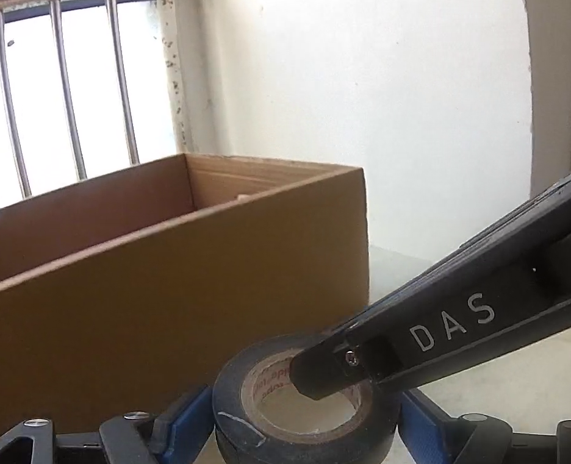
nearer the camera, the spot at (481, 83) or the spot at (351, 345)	spot at (351, 345)
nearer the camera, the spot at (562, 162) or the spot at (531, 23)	spot at (531, 23)
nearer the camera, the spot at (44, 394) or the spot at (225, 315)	spot at (44, 394)
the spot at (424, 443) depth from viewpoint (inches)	4.0
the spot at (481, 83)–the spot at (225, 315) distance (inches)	18.0
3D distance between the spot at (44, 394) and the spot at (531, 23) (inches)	23.0
